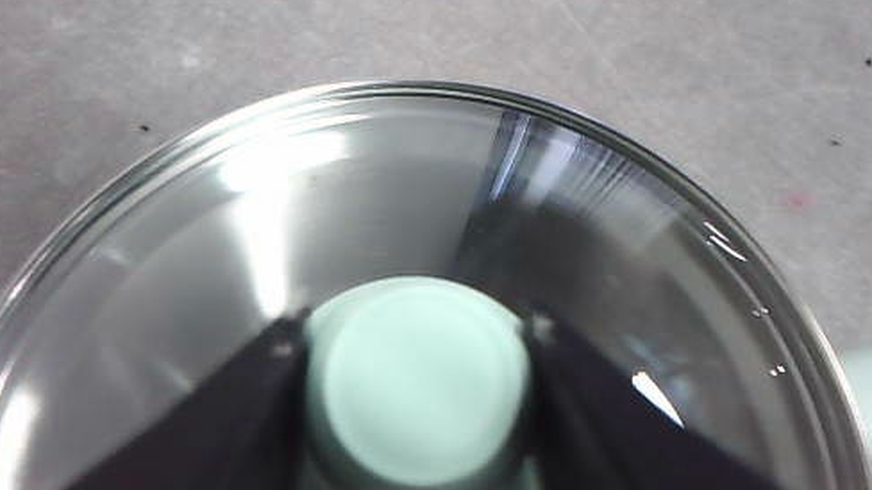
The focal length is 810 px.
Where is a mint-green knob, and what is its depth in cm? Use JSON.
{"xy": [420, 365], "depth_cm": 10.2}
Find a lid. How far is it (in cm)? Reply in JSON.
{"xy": [317, 194], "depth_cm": 17.4}
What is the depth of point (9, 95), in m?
0.346
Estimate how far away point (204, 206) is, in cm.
16.7
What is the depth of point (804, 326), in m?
0.151
